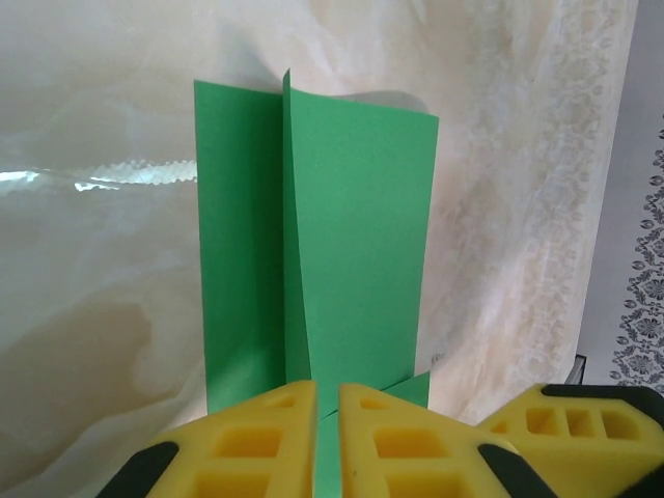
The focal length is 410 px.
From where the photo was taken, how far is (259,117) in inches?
3.66

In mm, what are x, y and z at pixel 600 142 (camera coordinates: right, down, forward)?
(285, -114, 419)

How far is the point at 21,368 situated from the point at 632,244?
69.5cm

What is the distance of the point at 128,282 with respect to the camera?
0.253 feet

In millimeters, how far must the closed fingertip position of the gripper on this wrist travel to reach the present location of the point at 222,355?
27

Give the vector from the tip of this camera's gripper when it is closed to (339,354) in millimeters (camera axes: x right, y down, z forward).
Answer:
(4, -2, 34)

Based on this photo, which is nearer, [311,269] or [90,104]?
[90,104]

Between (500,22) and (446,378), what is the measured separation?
171mm

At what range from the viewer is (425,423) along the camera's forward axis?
0.07 meters

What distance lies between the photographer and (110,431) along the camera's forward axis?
80 mm

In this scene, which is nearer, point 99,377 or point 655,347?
point 99,377

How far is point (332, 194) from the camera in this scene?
0.366 ft

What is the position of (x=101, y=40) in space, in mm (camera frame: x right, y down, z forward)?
(-37, -35, 66)

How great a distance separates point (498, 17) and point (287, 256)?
0.15 m

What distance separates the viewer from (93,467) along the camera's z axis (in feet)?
0.26

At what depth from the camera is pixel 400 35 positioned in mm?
127

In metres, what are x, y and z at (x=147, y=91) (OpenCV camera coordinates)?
(-0.032, -0.029, 0.073)

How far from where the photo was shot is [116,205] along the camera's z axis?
0.239 feet

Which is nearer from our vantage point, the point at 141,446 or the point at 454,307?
the point at 141,446

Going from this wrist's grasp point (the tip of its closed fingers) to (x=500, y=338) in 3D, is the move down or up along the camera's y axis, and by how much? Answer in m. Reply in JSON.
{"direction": "down", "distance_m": 0.023}

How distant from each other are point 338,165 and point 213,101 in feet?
0.13

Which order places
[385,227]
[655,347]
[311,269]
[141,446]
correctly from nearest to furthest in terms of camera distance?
[141,446]
[311,269]
[385,227]
[655,347]

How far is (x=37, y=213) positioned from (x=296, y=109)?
0.06m

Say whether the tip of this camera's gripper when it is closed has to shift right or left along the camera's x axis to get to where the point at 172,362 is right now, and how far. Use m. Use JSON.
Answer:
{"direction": "left", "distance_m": 0.034}

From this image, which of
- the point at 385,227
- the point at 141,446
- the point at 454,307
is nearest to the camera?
the point at 141,446

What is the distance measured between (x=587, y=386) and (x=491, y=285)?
10.8cm

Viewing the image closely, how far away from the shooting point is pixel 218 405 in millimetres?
99
